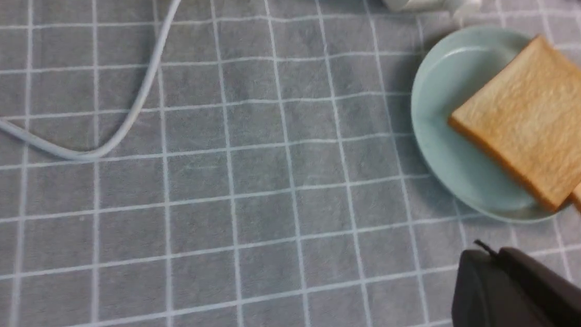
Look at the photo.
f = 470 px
[INFO] the counter seen at (206, 205) depth (cm): 35.0
[INFO] pixel (457, 310) depth estimate (cm): 11.3
[INFO] pixel (445, 314) depth from viewpoint (cm): 36.5
